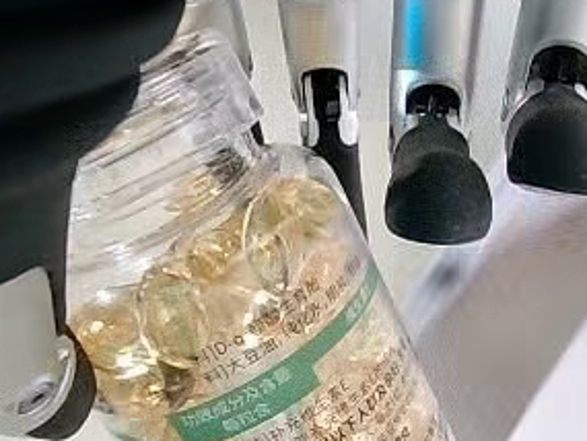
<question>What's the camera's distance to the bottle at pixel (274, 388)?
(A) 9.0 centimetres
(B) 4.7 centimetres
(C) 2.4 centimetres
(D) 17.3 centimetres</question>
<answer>(A)</answer>
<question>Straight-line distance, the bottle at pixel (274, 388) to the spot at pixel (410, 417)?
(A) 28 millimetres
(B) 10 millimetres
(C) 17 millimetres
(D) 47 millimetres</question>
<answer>(A)</answer>
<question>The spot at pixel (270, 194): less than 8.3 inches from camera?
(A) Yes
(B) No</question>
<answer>(A)</answer>
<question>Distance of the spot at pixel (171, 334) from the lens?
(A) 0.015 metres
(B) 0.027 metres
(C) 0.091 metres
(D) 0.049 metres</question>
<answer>(C)</answer>
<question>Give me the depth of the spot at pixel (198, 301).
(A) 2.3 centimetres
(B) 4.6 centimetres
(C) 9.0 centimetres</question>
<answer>(C)</answer>
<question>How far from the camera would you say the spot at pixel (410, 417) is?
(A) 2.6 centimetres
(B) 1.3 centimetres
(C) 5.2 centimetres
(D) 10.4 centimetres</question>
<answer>(D)</answer>
